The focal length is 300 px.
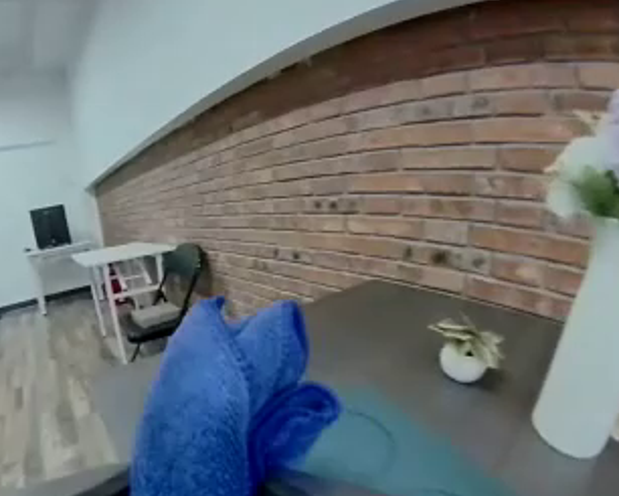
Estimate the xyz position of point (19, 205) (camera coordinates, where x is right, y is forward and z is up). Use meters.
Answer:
(-3.447, 2.714, 0.750)

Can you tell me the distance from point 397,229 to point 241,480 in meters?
0.865

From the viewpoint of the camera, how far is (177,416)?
70 millimetres

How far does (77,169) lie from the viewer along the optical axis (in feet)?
10.524

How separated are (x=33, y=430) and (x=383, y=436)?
175.3 centimetres

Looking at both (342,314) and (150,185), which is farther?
(150,185)

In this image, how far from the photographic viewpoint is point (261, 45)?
919 mm

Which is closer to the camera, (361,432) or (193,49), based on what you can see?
(361,432)

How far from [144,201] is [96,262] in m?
0.751

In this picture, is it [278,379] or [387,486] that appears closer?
[278,379]

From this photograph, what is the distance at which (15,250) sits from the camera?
2.677 m

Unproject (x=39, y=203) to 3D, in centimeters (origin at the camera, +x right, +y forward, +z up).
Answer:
(-324.7, 289.0, 75.6)

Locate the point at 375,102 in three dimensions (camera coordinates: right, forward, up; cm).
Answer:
(19.2, 87.4, 39.7)

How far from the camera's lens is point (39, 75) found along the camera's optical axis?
9.171ft

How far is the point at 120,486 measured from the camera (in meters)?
0.053

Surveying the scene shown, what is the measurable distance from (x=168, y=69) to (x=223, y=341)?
1.641 meters

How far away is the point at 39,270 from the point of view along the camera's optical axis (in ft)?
9.342

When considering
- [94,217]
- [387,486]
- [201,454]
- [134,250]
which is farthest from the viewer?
[94,217]

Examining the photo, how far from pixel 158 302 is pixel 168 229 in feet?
1.641

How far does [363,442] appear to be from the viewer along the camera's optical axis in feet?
0.682

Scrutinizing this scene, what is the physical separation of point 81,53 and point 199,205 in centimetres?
249.3

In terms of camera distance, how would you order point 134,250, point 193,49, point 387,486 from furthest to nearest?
point 134,250 > point 193,49 > point 387,486

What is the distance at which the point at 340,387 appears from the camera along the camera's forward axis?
1.281ft
